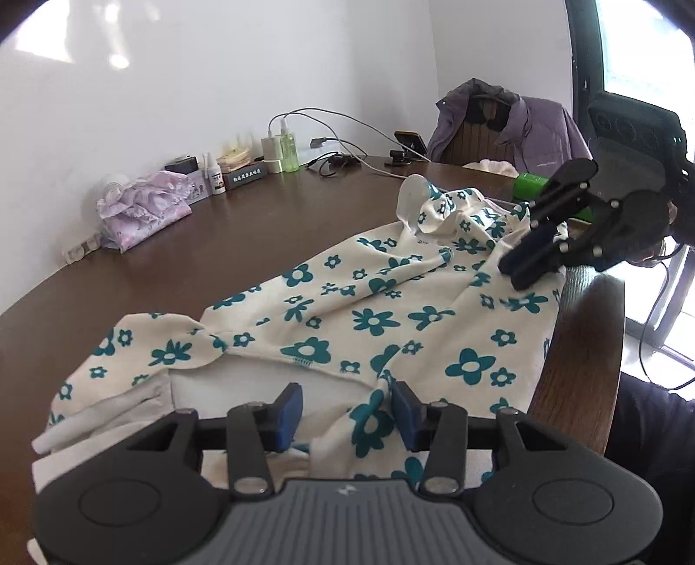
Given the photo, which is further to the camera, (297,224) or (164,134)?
(164,134)

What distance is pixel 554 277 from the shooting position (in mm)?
214

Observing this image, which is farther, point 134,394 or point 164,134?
point 164,134

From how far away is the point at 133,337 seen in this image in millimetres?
201

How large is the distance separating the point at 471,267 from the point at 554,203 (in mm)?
96

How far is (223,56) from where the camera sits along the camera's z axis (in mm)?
549

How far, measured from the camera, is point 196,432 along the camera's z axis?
0.081m

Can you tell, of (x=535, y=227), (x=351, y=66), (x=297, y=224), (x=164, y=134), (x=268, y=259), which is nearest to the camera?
(x=535, y=227)

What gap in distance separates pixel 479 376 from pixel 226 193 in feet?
2.069

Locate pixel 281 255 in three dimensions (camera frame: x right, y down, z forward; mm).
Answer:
(-72, -64, 342)

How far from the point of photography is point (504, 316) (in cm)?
19.6

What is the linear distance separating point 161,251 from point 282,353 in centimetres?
32.9

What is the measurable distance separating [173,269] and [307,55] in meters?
0.767

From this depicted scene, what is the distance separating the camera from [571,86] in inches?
30.34

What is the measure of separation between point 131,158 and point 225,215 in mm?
318

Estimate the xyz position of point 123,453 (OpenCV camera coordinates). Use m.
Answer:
(-0.054, 0.033, 0.059)

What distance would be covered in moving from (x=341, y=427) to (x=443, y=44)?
4.974 ft

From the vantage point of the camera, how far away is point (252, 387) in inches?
7.48

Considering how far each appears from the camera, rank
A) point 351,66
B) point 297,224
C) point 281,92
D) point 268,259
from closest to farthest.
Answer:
1. point 268,259
2. point 297,224
3. point 281,92
4. point 351,66

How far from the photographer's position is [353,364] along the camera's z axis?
19.8 cm

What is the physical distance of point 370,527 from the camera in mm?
47

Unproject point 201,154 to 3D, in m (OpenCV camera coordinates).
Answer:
(-0.344, -0.376, 0.641)

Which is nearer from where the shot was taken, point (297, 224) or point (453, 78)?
point (297, 224)
